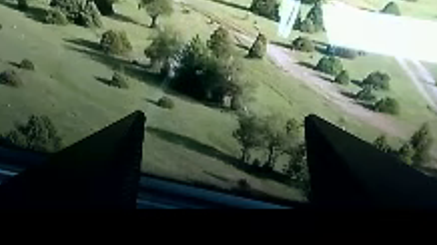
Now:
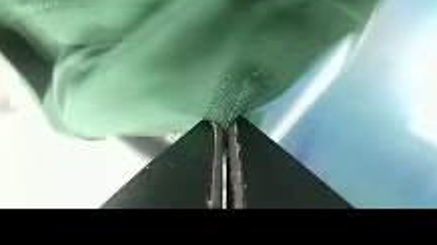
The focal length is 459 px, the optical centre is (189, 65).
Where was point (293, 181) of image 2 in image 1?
on the gripper
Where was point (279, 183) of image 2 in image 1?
on the gripper
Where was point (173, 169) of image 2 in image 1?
on the gripper
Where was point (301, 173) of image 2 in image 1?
on the gripper
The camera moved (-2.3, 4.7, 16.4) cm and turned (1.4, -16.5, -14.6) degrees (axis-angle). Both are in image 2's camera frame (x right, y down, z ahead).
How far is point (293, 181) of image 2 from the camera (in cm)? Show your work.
Same point in image 1: it moves with the camera, so can't triangulate
Estimated depth ≈ 11.4 cm
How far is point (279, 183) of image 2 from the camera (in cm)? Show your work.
Same point in image 1: it moves with the camera, so can't triangulate
Estimated depth ≈ 11.4 cm
